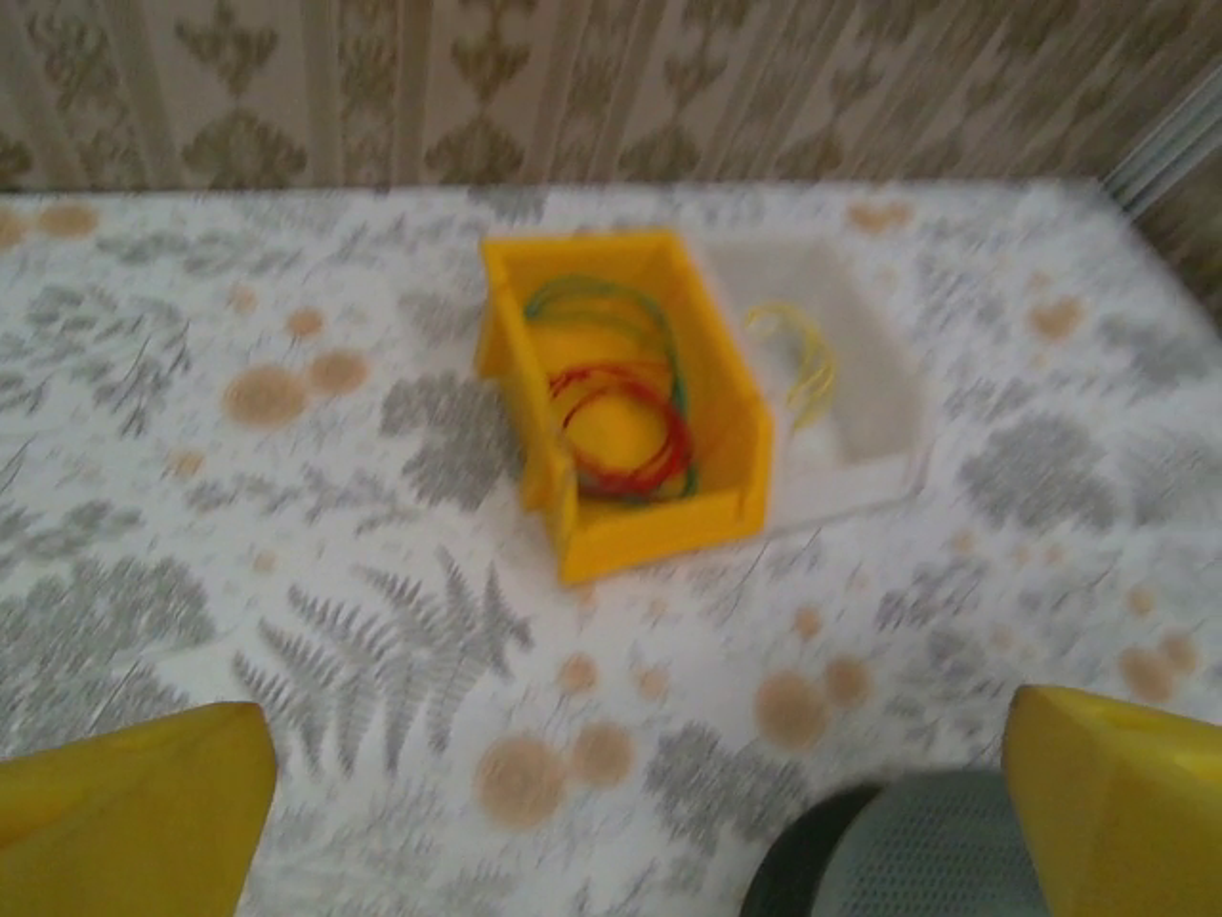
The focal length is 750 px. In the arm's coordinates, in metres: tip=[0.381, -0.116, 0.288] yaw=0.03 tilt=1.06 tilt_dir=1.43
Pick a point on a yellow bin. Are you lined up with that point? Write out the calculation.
Yellow bin: pixel (650, 526)
Going straight down, the gripper lands at: (447, 881)
Error right in the image ≈ 0.079 m
Error up in the image ≈ 0.157 m
Image right, in the arm's axes = (cos(yaw), sin(yaw)) = (cos(0.03), sin(0.03)) = (1.000, 0.030)
Image up, in the arm's axes = (-sin(yaw), cos(yaw)) = (-0.030, 1.000)
Move = error right × image right + error up × image up = 0.079 × (1.000, 0.030) + 0.157 × (-0.030, 1.000) = (0.074, 0.159) m
Goal = tip + move = (0.381, -0.116) + (0.074, 0.159) = (0.455, 0.043) m
Length of the move = √(0.074² + 0.159²) = 0.175 m
Lined up (within 0.02 m)? 0.175 ≥ 0.02, so no
